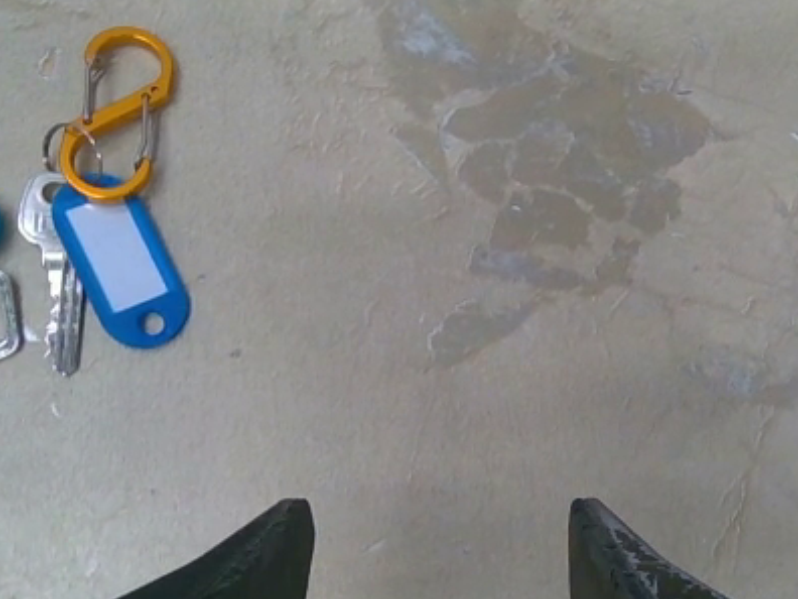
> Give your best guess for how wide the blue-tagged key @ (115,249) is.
2.2 centimetres.
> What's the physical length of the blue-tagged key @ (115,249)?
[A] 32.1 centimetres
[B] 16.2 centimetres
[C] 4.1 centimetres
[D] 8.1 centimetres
C
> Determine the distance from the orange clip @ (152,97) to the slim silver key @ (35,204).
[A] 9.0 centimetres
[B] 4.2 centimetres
B
